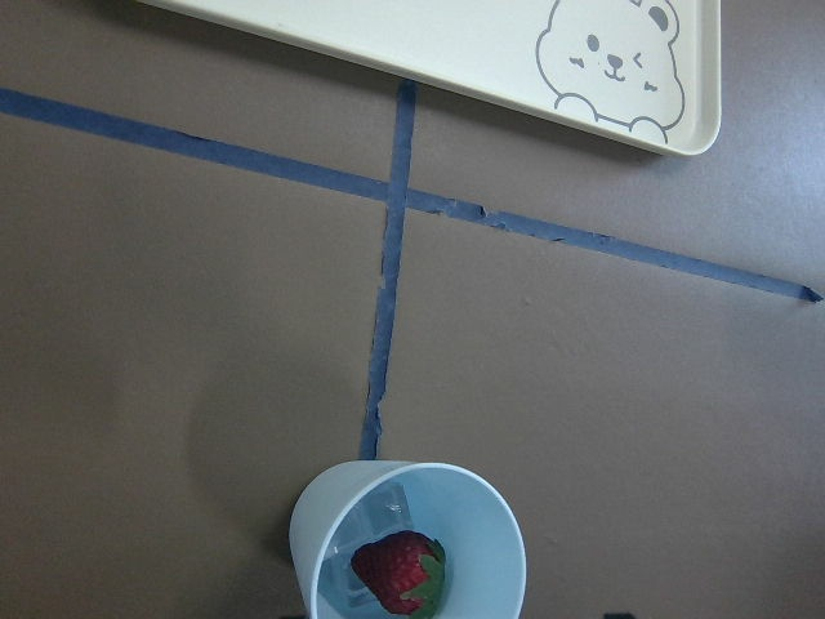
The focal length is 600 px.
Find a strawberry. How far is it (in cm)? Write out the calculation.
Position in the image: (400, 568)
Opposite edges: (352, 560), (443, 582)
Size in the image = sqrt((443 - 352)^2 + (582 - 560)^2) = 94 px
Actual size: about 4.1 cm
Distance from the camera = focal length * actual size / size in the image = 600 * 4.1 / 94 = 26.2 cm
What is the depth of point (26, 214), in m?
0.23
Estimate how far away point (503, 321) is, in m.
0.31
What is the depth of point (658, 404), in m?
0.35
